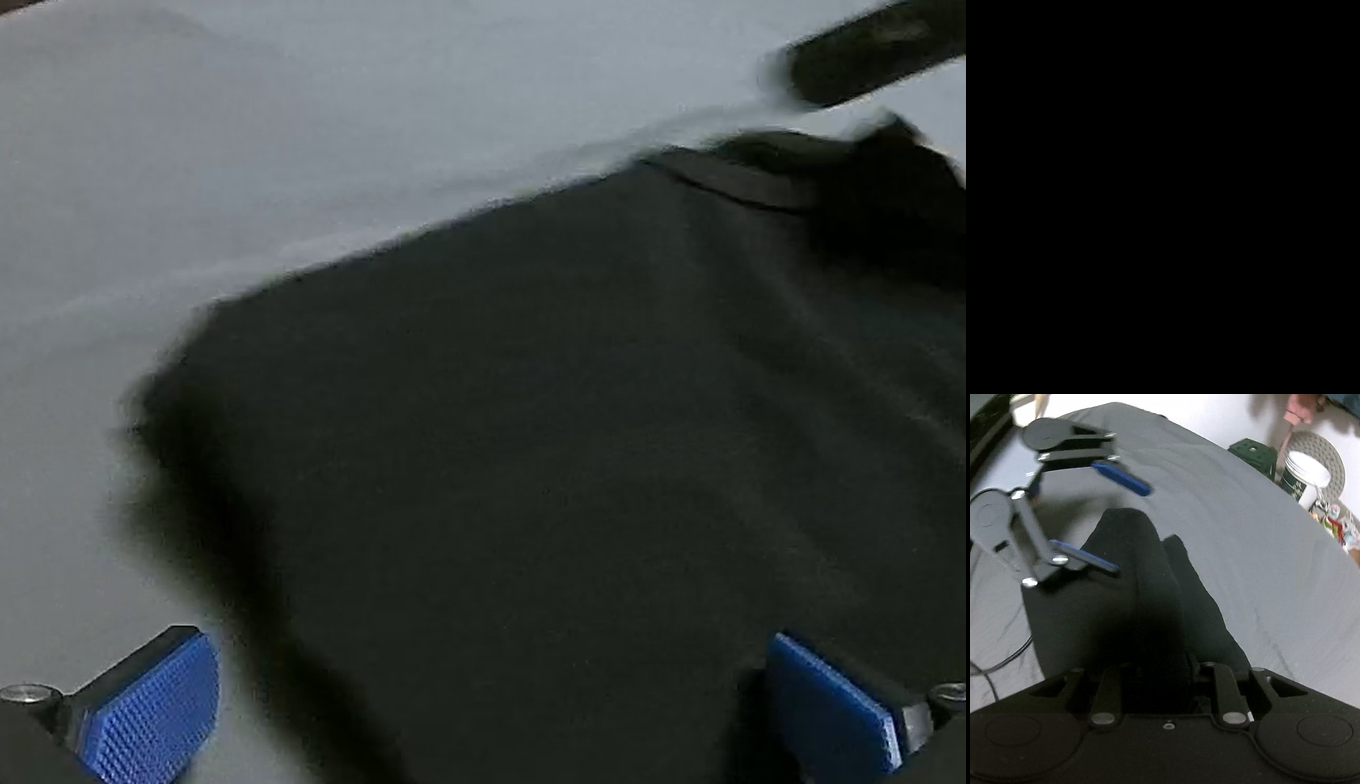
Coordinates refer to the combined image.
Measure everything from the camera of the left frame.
Q1. Please estimate how far pixel column 197, row 676 lies from pixel column 945, row 119. (Unit: cm)
A1. Approximately 38.4 centimetres

Q2. Compared with pixel column 197, row 676, is pixel column 793, row 252 farther from the camera?
A2. Yep

Q3. Pixel column 305, row 746 or pixel column 880, row 287: which one is nearer the camera?
A3. Pixel column 305, row 746

